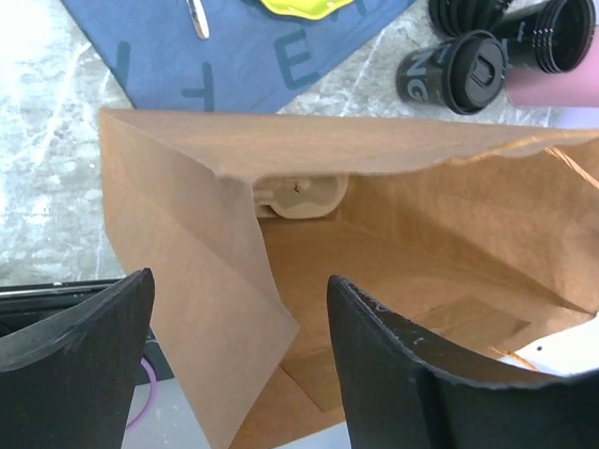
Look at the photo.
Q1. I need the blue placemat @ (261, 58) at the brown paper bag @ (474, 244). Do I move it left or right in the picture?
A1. Right

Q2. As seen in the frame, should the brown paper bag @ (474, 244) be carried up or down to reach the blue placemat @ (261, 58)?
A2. Up

